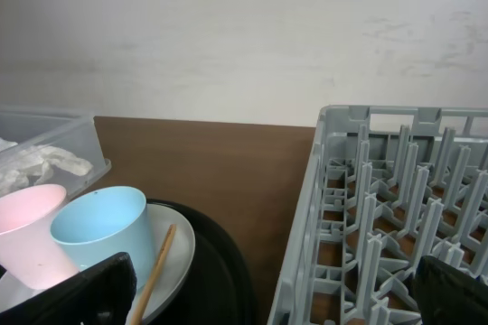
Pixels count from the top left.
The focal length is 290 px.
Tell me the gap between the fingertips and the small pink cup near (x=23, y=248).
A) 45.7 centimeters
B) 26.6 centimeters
B) 26.6 centimeters

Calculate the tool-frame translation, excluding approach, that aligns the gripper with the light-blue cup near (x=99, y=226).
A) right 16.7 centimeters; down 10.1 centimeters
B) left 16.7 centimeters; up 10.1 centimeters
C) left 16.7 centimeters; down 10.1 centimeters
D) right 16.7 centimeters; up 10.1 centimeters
C) left 16.7 centimeters; down 10.1 centimeters

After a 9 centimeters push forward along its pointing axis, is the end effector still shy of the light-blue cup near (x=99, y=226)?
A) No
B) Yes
B) Yes

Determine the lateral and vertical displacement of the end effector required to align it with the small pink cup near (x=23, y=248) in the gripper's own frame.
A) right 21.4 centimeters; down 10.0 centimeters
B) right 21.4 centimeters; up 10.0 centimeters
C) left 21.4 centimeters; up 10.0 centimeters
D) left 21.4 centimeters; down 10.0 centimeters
D) left 21.4 centimeters; down 10.0 centimeters

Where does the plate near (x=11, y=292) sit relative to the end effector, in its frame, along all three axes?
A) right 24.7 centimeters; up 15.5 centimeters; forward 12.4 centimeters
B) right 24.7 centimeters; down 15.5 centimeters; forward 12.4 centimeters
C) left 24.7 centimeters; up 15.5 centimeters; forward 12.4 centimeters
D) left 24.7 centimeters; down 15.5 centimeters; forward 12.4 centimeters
D) left 24.7 centimeters; down 15.5 centimeters; forward 12.4 centimeters

